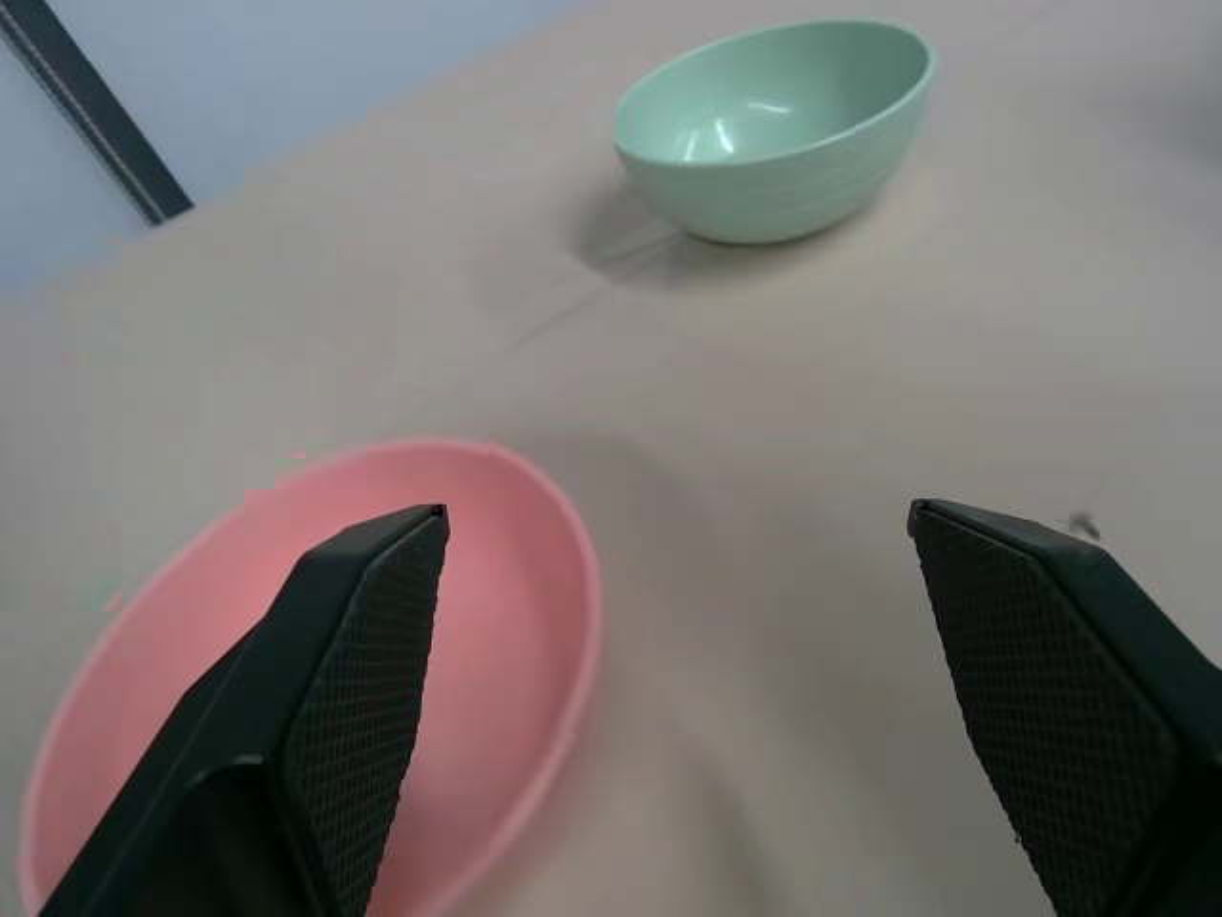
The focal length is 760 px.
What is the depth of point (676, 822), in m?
0.177
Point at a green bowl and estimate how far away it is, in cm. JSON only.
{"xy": [766, 134], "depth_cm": 36.1}
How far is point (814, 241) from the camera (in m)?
0.312
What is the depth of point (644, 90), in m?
0.352
